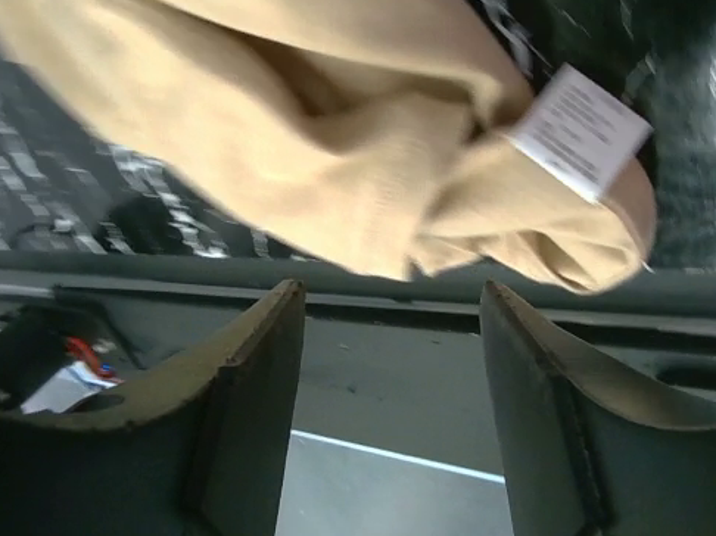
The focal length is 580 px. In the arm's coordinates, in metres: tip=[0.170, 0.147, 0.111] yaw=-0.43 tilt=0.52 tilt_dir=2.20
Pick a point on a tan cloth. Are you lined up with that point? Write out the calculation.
Tan cloth: pixel (223, 15)
Spot straight below the gripper: (469, 189)
Error right in the picture ≈ -0.067 m
Error up in the picture ≈ 0.056 m
Picture right, in the arm's axes = (cos(yaw), sin(yaw)) = (cos(-0.43), sin(-0.43)) = (0.909, -0.417)
Picture up, in the arm's axes = (-sin(yaw), cos(yaw)) = (0.417, 0.909)
Move = error right × picture right + error up × picture up = -0.067 × (0.909, -0.417) + 0.056 × (0.417, 0.909) = (-0.038, 0.079) m
Target = tip + move = (0.170, 0.147) + (-0.038, 0.079) = (0.132, 0.226) m
Distance to move = √((-0.038)² + 0.079²) = 0.088 m
Lined up (within 0.02 m)? 0.088 ≥ 0.02, so no
